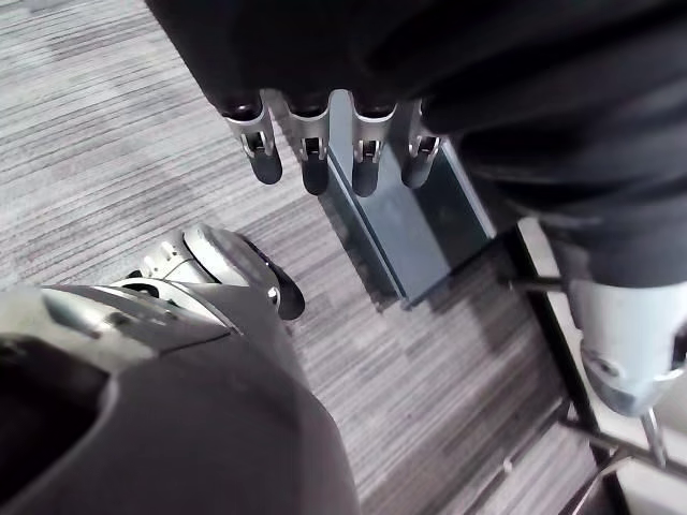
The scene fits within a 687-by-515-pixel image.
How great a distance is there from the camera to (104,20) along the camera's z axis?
0.49 m

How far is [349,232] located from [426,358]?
30.2 cm

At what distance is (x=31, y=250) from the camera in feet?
1.48

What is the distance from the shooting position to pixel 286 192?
0.58 m

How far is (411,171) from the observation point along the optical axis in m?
0.15

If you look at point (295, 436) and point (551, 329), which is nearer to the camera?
point (295, 436)

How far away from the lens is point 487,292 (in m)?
0.73

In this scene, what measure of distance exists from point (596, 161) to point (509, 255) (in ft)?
2.49

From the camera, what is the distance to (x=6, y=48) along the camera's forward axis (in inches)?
17.63

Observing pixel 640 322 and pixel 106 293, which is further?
pixel 106 293

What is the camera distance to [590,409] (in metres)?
0.78

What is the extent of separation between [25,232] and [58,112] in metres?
0.18

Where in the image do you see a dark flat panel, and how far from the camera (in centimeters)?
(413, 232), 51.7 centimeters

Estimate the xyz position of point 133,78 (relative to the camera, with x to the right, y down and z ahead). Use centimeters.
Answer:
(-33.8, -29.1, 50.6)

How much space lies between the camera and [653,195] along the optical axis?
7.0cm

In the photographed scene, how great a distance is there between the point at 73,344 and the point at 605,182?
0.485ft

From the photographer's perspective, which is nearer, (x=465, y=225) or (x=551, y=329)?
(x=465, y=225)

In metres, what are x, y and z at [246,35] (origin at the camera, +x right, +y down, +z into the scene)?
(-0.022, -0.048, 0.068)
